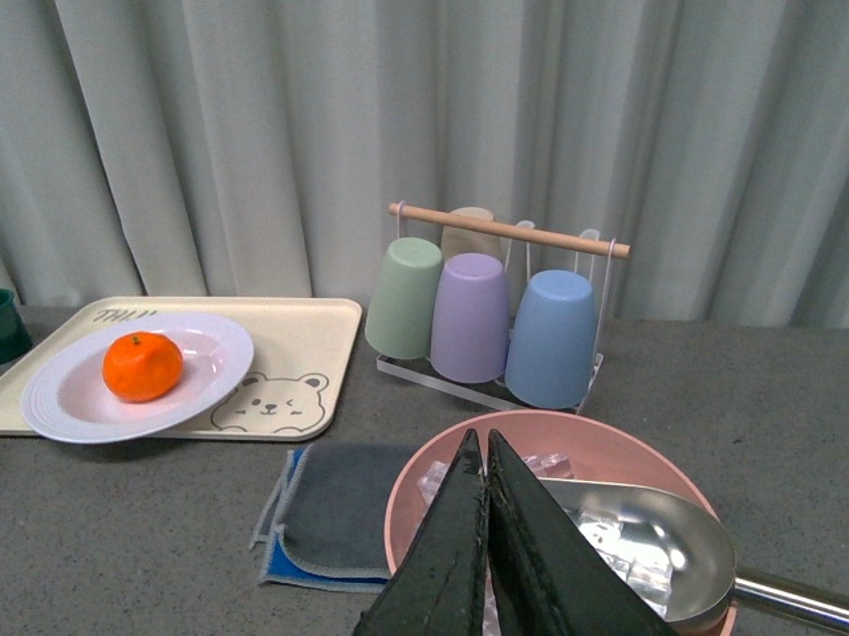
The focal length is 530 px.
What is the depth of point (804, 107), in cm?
59.2
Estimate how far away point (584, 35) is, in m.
0.577
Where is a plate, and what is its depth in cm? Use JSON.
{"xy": [53, 403], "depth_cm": 51.5}
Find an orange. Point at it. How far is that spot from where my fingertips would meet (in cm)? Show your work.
Where the fingertips would meet: pixel (466, 443), depth ≈ 10.0 cm
Orange: pixel (142, 365), depth ≈ 53.3 cm
Forward = object depth - fingertip depth = 53.3 - 10.0 = 43.3 cm
Right of the fingertips ≈ -29.4 cm
Down from the fingertips ≈ 1.9 cm
Distance = √(forward² + right² + down²) = √(43.3² + (-29.4)² + 1.9²) = 52.4 cm
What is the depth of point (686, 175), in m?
0.640
